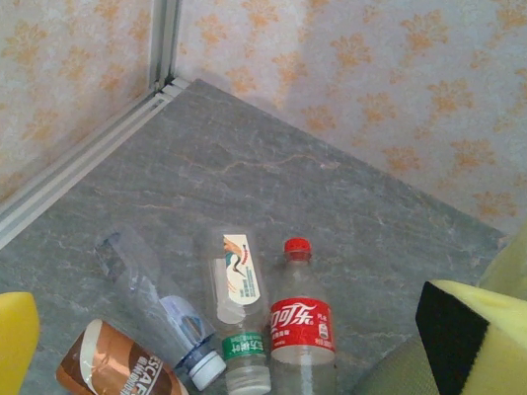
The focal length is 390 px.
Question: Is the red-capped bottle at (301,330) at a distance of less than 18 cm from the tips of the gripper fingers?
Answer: No

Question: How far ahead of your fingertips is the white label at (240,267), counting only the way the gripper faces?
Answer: Roughly 241 mm

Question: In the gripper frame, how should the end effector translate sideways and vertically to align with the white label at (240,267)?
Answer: 15 mm right / 201 mm down

